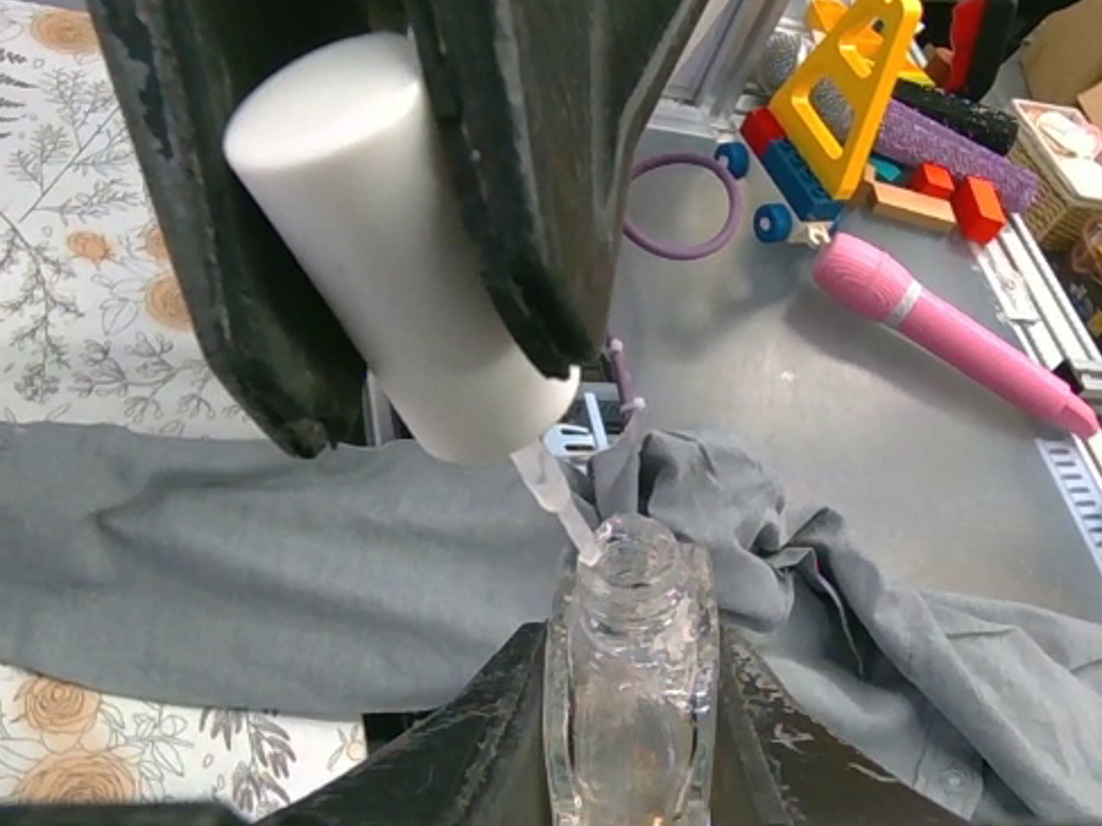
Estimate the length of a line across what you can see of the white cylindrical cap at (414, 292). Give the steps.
True span ≈ 3.2 cm
Edge pixels: (298, 61), (497, 456)
Span in pixels = √((497 - 298)² + (456 - 61)²) = 442 px
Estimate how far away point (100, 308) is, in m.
0.48
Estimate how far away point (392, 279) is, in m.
0.07
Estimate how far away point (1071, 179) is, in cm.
242.0
